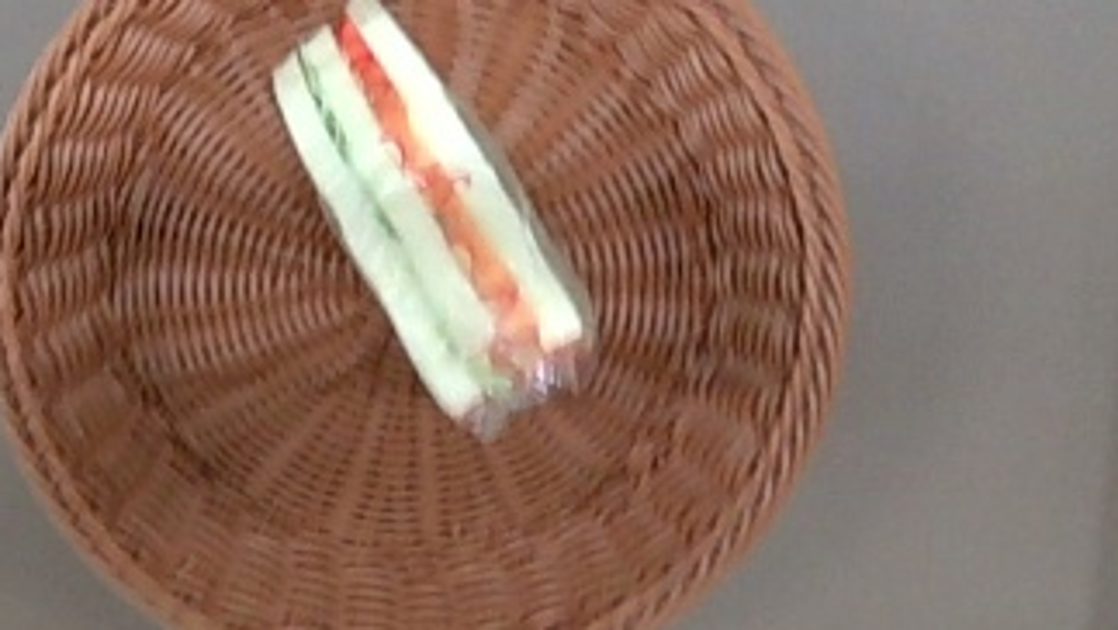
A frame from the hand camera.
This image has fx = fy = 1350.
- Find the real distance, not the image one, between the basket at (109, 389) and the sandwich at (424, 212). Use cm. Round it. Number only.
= 16
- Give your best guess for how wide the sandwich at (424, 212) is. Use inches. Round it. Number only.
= 2
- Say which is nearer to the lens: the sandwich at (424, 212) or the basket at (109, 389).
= sandwich
